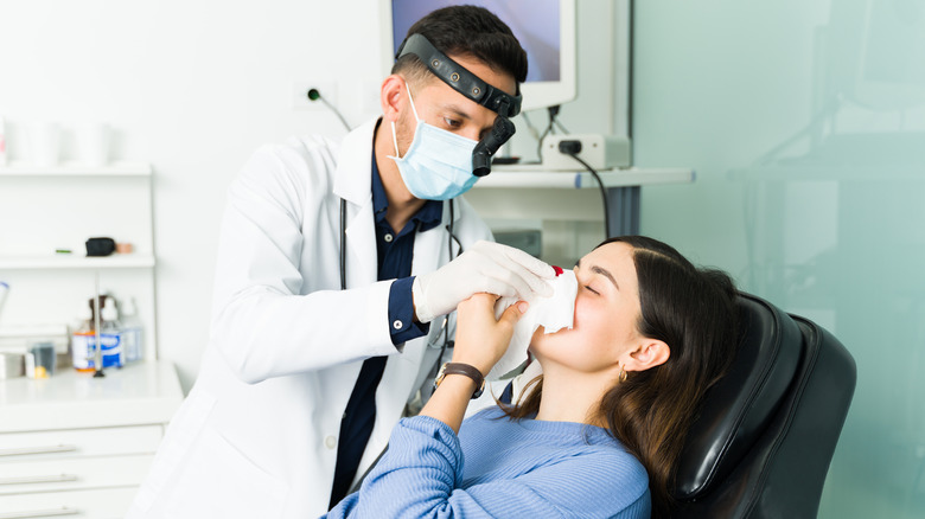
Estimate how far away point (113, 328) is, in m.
2.403
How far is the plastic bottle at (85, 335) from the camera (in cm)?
235.0
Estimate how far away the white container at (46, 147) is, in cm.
230.5
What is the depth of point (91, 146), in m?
2.355
